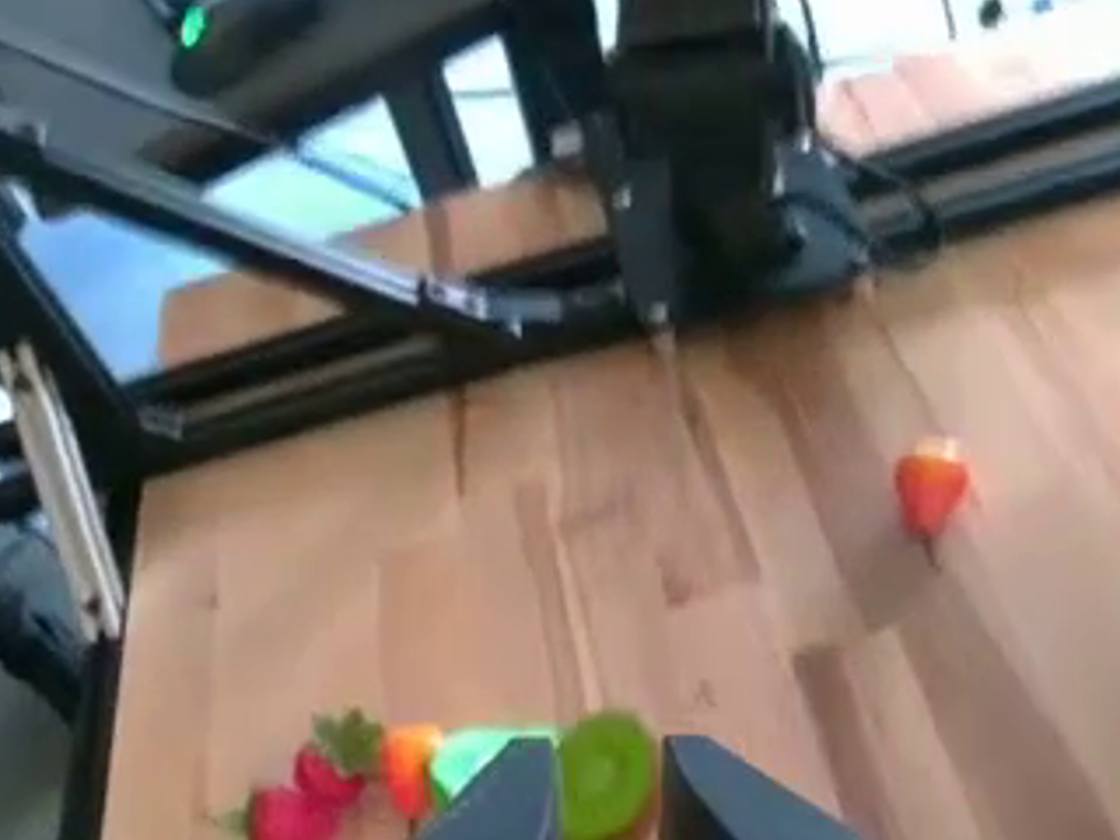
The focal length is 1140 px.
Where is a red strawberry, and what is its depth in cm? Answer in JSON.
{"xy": [288, 824], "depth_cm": 45.9}
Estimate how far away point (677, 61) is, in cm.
50.9
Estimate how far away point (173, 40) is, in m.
0.806
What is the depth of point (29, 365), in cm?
56.9
